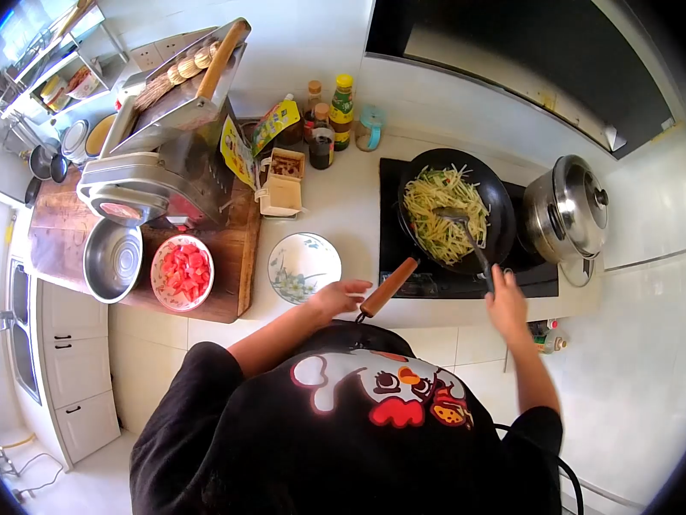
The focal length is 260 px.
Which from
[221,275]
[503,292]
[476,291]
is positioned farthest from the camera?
[476,291]

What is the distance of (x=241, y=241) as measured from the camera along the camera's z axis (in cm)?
63.5

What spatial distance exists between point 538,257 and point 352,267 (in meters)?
0.68

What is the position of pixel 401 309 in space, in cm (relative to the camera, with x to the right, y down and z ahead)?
(32.6, 29.0, 142.4)

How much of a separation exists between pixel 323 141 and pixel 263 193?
0.628 feet

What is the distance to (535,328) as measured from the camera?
132.5 cm

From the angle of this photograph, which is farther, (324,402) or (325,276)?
(325,276)

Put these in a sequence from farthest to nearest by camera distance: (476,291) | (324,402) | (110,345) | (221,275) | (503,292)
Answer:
(110,345), (476,291), (221,275), (503,292), (324,402)

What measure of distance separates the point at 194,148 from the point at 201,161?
4.0 centimetres

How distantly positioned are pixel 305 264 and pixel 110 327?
143.4 centimetres

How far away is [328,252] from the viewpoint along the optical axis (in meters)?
0.67

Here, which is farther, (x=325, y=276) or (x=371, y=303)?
(x=325, y=276)

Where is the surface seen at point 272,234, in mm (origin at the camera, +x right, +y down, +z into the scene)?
(-187, -61, 683)

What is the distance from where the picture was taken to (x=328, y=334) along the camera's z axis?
0.44 meters

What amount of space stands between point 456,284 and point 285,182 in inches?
21.78

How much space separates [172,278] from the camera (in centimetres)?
55.0

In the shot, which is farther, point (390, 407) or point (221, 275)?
point (221, 275)

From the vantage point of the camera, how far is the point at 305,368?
23.4 cm

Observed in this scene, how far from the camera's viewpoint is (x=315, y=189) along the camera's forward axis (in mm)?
706

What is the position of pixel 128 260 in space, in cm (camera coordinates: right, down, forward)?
(-61.7, 1.4, 57.7)

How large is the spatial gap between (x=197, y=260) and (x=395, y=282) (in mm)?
456

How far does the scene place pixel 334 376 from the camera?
0.23 metres

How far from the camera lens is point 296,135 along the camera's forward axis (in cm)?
66.8
